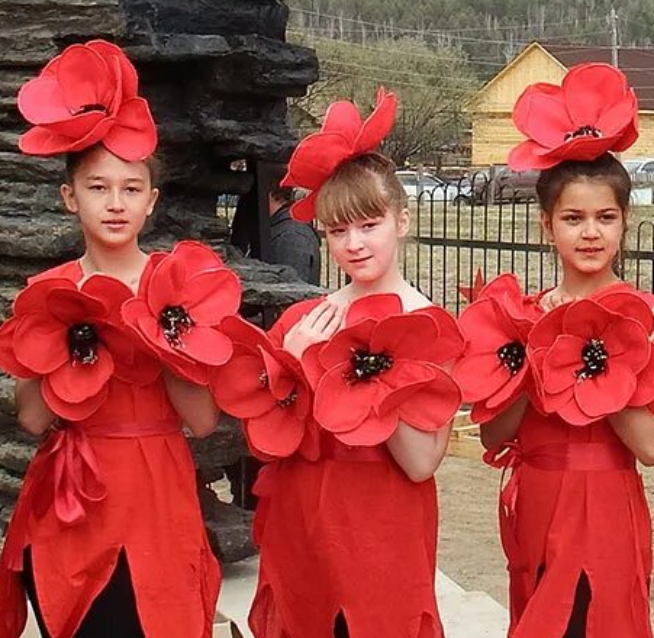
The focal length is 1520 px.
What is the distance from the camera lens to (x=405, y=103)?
29995 mm

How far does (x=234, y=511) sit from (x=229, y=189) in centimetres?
129

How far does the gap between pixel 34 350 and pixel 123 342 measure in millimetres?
181

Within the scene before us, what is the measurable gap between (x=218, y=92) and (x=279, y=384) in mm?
2889

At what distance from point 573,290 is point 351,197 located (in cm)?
53

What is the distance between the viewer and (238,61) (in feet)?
18.6

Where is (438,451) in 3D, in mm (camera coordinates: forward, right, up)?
(3076, 222, -265)

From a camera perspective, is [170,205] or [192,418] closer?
[192,418]

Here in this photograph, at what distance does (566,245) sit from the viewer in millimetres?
3190

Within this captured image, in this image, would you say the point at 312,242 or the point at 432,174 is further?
the point at 432,174

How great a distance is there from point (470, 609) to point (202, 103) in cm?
213

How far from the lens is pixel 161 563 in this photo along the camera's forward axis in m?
3.09

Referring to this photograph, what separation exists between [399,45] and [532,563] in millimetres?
42596

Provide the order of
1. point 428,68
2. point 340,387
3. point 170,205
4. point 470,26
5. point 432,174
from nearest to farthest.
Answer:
point 340,387 → point 170,205 → point 432,174 → point 428,68 → point 470,26

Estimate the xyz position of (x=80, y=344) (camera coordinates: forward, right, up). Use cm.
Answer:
(304, -50, -5)

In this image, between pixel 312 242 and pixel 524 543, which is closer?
pixel 524 543

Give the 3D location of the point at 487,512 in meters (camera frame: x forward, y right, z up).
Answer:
(8.41, 0.87, -1.05)

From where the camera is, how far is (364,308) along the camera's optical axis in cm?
305

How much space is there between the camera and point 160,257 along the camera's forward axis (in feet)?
9.98

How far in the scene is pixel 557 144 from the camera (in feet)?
10.5

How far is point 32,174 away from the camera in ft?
18.5

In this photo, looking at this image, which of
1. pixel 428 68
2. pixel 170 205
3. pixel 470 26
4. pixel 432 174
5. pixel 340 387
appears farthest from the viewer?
pixel 470 26

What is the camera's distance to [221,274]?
120 inches
